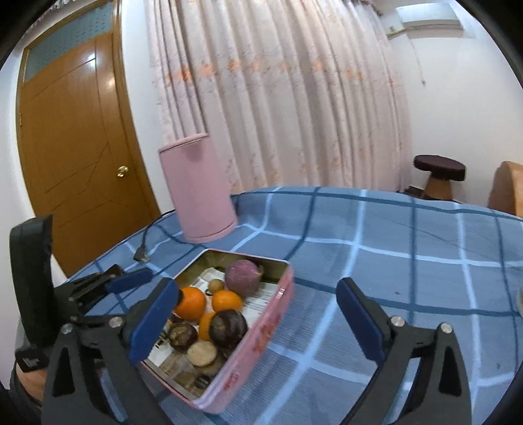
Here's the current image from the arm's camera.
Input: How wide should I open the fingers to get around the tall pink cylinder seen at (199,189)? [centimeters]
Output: 13.5
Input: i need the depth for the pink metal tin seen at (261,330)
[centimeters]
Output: 17.9
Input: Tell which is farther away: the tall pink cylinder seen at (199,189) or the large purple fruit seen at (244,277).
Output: tall pink cylinder
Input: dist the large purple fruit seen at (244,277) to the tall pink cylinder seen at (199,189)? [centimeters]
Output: 22.6
